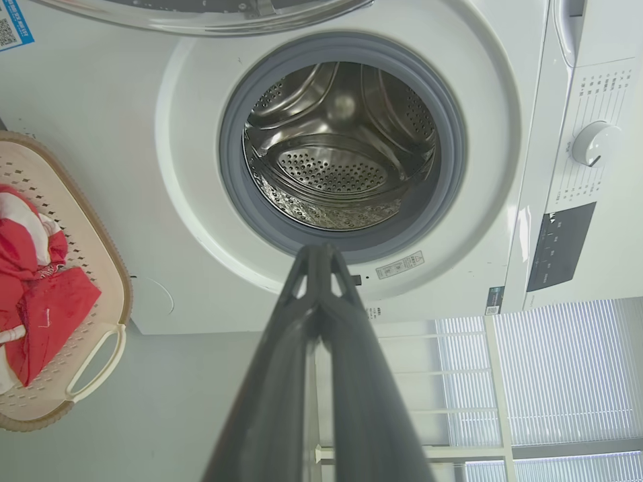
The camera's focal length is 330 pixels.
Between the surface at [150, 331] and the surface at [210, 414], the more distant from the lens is the surface at [210, 414].
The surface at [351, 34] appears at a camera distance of 0.37 m.
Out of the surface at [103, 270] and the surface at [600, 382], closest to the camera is the surface at [103, 270].
